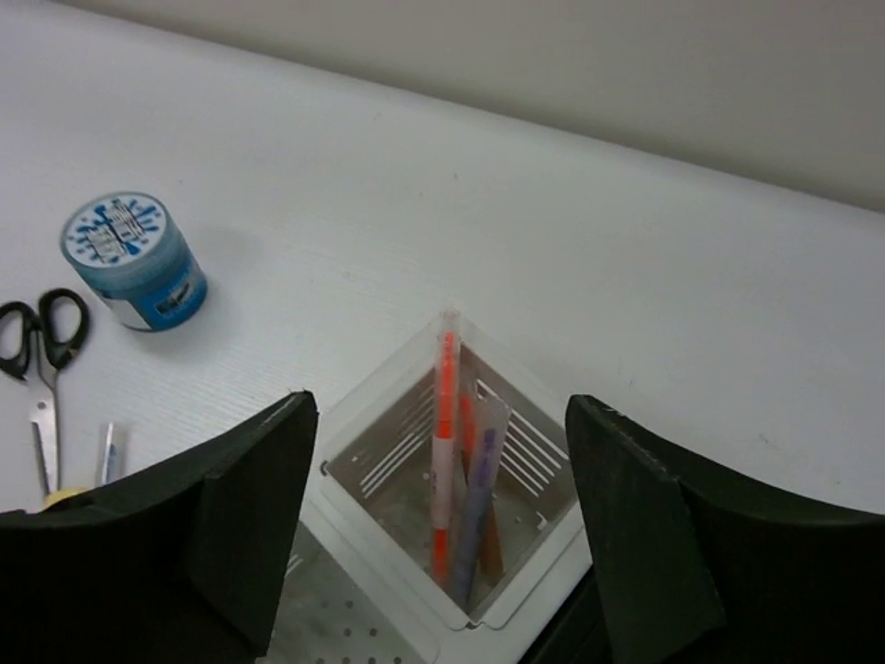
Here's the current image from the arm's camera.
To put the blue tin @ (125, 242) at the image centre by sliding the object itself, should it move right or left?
right

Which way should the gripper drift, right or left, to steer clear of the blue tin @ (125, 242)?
right

